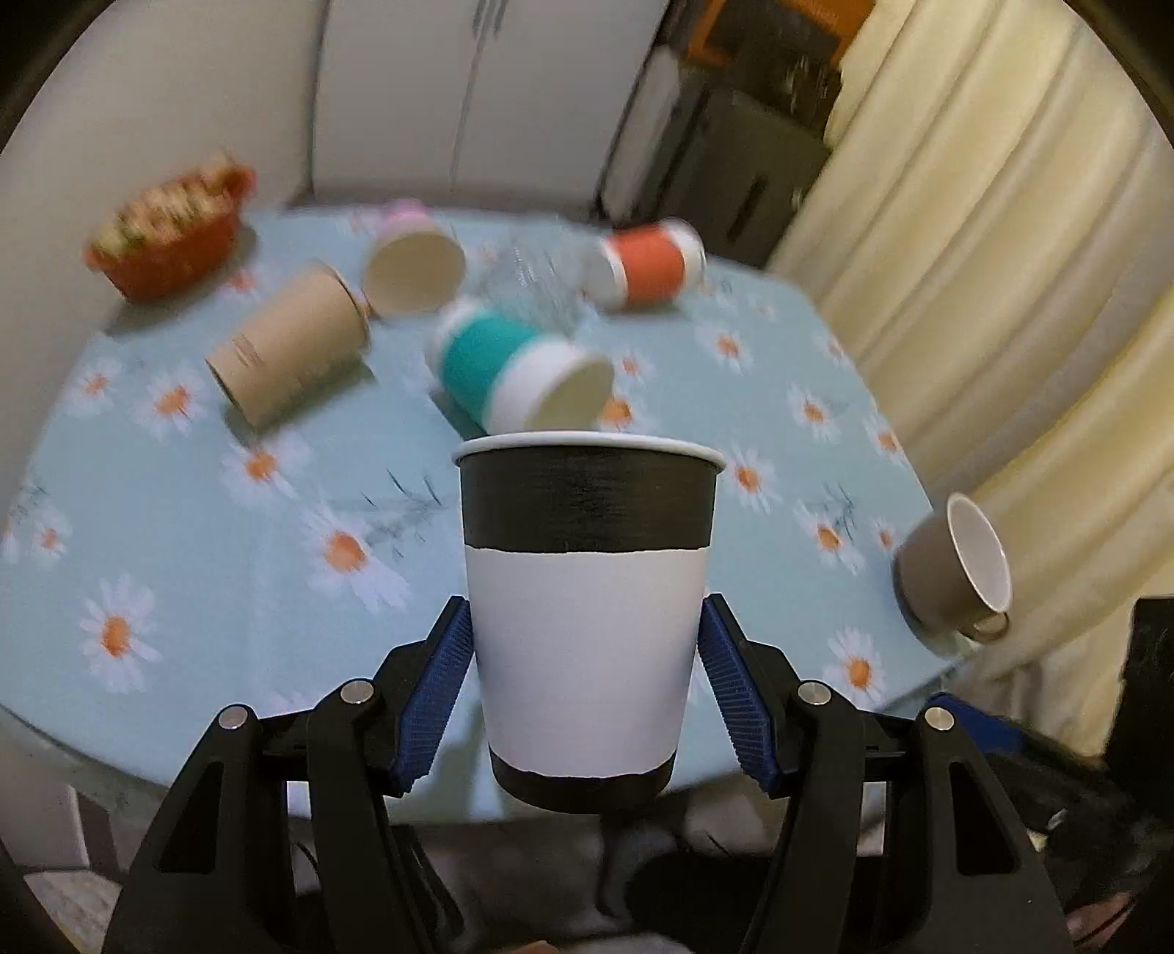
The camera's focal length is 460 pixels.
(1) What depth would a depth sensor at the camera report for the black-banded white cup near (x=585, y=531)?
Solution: 9 cm.
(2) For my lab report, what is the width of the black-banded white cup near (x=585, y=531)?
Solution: 5 cm.
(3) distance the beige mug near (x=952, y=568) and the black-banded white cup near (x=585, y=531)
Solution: 29 cm.
